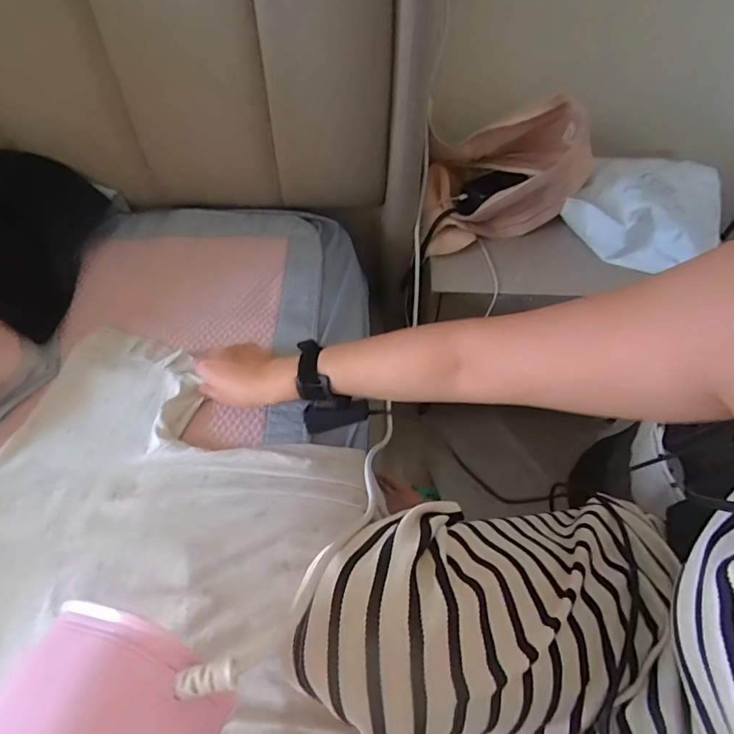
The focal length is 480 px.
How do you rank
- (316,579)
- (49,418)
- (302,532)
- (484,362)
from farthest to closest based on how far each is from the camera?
(49,418), (302,532), (484,362), (316,579)

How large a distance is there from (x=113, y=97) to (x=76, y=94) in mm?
44

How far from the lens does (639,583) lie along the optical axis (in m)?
0.378

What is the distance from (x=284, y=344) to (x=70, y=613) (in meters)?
0.395

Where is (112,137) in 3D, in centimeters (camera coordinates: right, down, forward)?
(-33.5, -30.3, 61.7)

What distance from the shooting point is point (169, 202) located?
704mm

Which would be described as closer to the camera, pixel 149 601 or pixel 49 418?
pixel 149 601

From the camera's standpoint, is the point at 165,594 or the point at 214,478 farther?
the point at 214,478

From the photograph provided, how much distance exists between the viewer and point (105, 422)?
20.87 inches

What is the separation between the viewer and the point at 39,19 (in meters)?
0.512

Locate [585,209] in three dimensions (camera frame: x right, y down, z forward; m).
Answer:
(0.313, -0.226, 0.684)

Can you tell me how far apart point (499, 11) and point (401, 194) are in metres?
0.253

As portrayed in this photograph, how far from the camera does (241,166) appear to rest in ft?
2.203

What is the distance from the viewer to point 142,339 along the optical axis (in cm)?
58.8

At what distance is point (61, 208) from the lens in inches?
24.59

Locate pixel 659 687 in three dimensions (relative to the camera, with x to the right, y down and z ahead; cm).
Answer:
(21.2, 23.1, 35.0)

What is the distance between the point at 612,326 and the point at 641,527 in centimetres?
23.1

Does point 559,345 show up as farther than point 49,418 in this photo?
No

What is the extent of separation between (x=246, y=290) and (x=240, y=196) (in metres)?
0.175

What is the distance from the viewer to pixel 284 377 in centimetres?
47.2

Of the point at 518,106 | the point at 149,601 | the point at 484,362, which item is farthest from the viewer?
the point at 518,106

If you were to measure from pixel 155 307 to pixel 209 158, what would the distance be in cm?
22.7

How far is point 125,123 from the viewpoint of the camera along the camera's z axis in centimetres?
60.5
